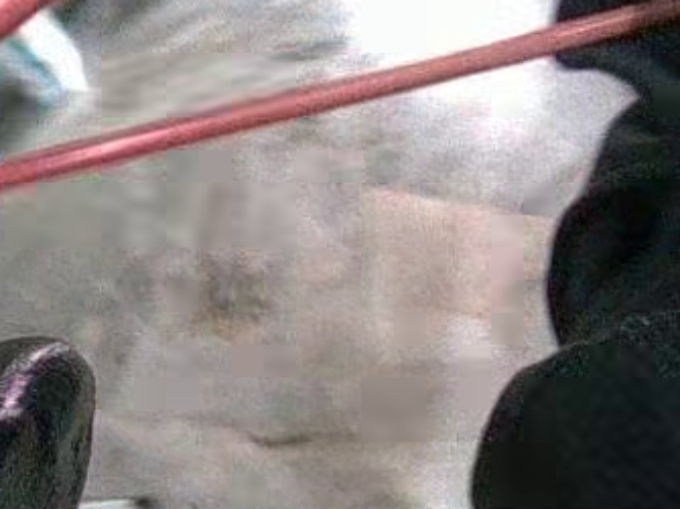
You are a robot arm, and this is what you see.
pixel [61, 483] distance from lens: 3 inches.
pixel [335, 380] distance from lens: 43 inches.
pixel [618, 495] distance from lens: 3 inches.
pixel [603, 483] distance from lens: 3 inches.
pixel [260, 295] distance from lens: 50 inches.
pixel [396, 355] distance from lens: 43 inches.
